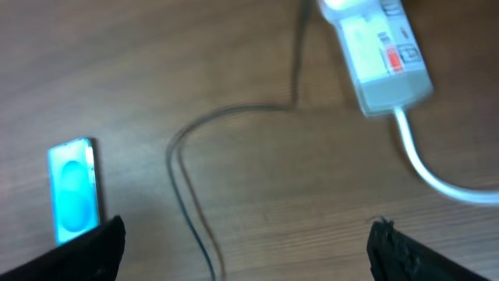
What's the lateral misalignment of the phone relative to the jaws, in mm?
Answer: Left: 237 millimetres.
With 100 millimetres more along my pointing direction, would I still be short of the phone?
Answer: Yes.
